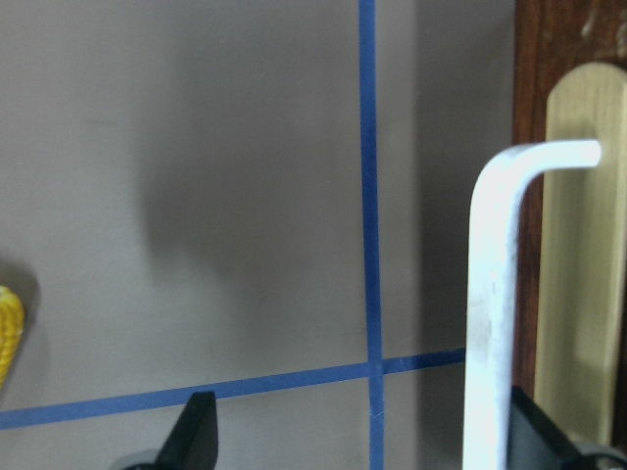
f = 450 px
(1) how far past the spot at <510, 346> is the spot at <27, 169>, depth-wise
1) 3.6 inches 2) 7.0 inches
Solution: 1
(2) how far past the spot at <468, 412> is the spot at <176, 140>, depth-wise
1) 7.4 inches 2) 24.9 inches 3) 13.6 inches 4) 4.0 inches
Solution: 4
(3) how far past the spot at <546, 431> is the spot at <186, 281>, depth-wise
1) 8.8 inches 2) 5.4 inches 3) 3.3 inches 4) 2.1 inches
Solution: 2
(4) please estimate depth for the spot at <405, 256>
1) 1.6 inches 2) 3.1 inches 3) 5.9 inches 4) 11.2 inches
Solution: 4
